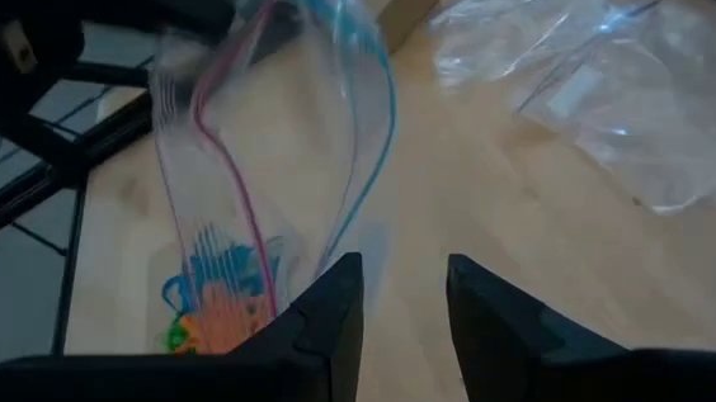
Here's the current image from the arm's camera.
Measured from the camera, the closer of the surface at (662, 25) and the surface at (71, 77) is the surface at (662, 25).
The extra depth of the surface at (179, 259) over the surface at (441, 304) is 0.143 m.
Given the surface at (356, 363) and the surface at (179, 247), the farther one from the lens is the surface at (179, 247).
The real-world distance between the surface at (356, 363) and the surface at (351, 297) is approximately 0.019 m.
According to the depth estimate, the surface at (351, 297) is 0.079 m from the camera.
